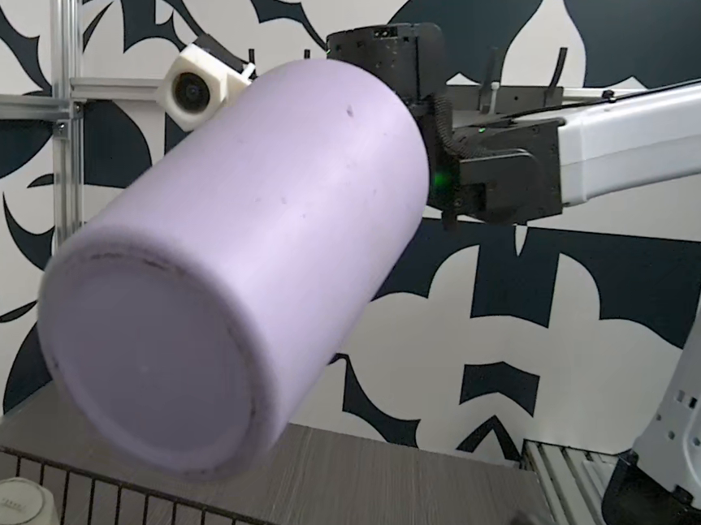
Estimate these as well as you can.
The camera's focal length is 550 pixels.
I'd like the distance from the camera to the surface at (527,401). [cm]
83.7
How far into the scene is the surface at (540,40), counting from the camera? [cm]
74.3
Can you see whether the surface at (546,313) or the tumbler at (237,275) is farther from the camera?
surface at (546,313)
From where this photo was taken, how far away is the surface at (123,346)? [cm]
10.8
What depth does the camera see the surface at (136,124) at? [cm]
80.9
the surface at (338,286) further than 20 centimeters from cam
Nope.
